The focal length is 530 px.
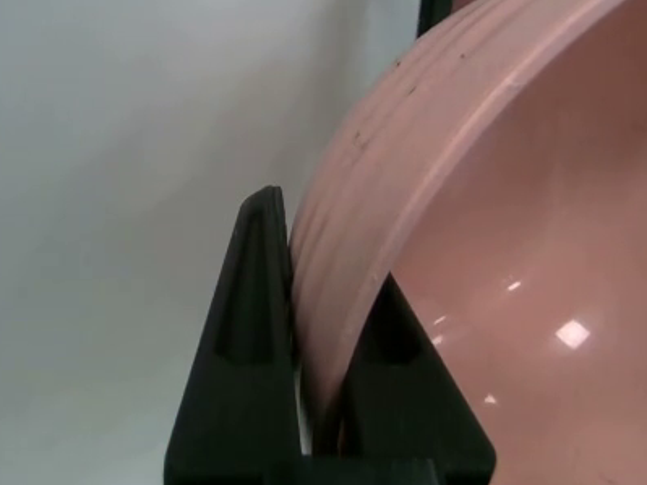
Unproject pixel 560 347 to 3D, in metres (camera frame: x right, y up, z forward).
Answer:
(0.069, -0.031, 0.165)

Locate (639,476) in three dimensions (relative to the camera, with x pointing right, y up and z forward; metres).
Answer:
(0.084, -0.063, 0.154)

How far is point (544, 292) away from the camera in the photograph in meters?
0.165

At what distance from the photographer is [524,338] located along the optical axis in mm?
164

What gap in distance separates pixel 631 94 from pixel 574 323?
0.065 m

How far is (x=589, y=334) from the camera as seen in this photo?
0.544 ft

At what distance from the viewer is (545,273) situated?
164mm

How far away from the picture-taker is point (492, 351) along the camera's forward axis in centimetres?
16.1

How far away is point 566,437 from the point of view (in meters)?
0.159

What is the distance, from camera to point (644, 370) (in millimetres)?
162

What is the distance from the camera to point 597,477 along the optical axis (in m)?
0.155

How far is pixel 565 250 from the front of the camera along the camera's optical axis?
163 mm

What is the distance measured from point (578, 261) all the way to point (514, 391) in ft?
0.137

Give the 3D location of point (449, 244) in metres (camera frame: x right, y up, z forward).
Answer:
(0.034, -0.001, 0.151)
